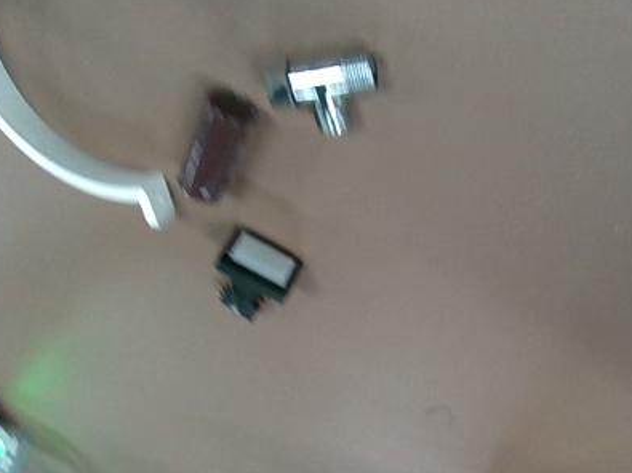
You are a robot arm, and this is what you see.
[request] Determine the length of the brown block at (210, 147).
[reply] I'd put the brown block at (210, 147) at 65 mm.
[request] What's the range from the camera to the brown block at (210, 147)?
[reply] Close to 348 mm.
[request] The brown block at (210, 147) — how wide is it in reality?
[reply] About 26 mm across.
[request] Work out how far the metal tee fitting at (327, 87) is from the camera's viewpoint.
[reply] 321 mm or so.
